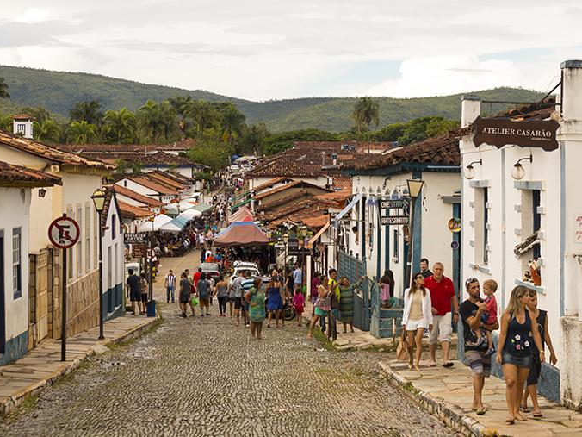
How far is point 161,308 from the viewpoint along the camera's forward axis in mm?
37465

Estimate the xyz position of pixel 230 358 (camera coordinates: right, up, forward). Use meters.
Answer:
(-1.17, -2.70, 18.57)

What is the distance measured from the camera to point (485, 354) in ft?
36.7

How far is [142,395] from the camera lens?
44.5ft

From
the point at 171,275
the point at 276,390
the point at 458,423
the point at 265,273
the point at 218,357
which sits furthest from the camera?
the point at 265,273

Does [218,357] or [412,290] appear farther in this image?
[218,357]

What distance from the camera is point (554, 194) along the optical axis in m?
12.0

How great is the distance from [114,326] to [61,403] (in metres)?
13.5

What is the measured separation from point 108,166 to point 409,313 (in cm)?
1355

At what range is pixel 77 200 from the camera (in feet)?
79.5

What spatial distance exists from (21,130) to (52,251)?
1271 cm

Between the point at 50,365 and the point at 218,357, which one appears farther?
the point at 218,357

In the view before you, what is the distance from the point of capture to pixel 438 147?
72.4ft

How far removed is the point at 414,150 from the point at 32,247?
8827 mm

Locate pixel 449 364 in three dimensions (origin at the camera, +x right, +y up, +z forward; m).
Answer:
(2.53, -2.32, 15.39)

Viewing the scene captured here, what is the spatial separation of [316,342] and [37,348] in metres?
6.48

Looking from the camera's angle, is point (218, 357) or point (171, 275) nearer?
point (218, 357)

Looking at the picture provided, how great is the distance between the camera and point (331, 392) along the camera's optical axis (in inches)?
542

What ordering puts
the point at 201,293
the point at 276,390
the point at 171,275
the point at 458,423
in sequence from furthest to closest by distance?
the point at 171,275
the point at 201,293
the point at 276,390
the point at 458,423

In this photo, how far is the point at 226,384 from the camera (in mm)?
14607

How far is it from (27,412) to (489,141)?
6660 mm

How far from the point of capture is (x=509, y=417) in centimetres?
1040

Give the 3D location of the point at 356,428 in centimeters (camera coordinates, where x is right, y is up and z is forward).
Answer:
(74, -235, 1081)
